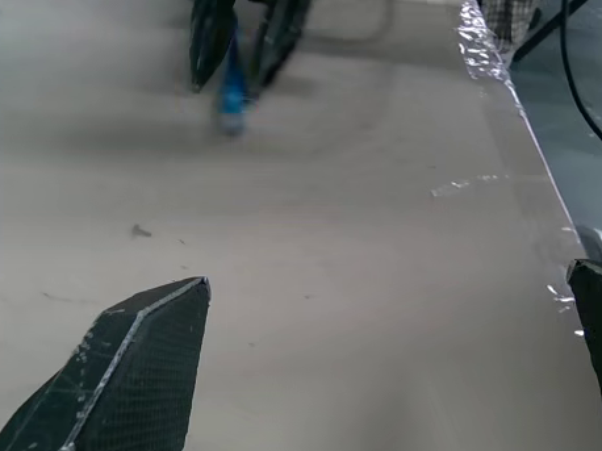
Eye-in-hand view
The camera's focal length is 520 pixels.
1. What's the distance between pixel (133, 308) and pixel (164, 111) (cm)?
18.3 cm
2. Find the distance between pixel (38, 300) and the camera. Use cm.
17.5 cm
3. Estimate the distance between the camera and pixel (410, 289). Use cm.
18.1 cm
4. How far is pixel (164, 111) from me, looking through this camera (cm)?
24.5 cm
5. Give the depth of pixel (346, 71) relative to the camera. Use cm.
27.2 cm
6. From this vantage point, how far off is pixel (185, 125) (cm)?
23.9 cm
7. What's the range from the camera to pixel (301, 209) (cm)?
20.8 cm
